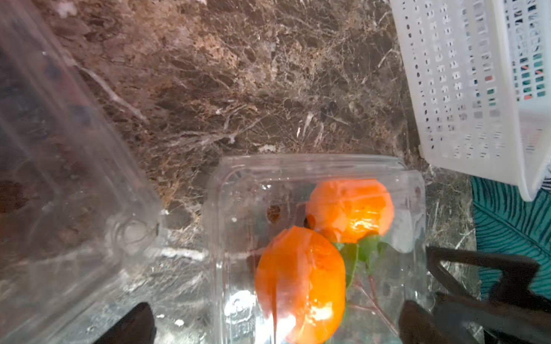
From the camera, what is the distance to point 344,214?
6.69 inches

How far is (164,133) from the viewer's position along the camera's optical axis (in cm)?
15.2

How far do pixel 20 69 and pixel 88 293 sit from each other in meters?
0.106

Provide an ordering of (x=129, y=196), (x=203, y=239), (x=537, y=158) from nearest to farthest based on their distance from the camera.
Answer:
(x=129, y=196), (x=203, y=239), (x=537, y=158)

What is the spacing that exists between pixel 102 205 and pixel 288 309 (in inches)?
4.47

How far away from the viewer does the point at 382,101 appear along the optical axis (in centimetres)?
29.3

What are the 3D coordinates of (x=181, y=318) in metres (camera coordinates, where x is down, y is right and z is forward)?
(0.084, -0.058, 0.155)

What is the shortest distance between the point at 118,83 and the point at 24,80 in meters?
0.038

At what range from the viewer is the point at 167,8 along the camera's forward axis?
155mm

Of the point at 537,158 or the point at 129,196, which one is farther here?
the point at 537,158

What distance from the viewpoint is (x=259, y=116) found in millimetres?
193

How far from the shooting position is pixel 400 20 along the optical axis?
299 millimetres

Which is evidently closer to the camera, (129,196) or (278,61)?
(129,196)

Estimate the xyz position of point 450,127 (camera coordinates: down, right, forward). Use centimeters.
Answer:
(-4.8, 20.2, 29.2)

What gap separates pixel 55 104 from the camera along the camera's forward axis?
0.123 m

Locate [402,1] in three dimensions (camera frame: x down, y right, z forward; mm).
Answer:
(-182, 145, 287)

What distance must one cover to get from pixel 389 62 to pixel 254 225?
0.252 metres

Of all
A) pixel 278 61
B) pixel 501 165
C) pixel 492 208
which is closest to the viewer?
pixel 278 61

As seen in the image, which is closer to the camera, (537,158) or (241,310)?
(241,310)

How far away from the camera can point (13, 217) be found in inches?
4.45

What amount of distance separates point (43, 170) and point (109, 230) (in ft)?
0.131

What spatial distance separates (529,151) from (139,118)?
456mm

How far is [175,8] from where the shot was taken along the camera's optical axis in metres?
0.158
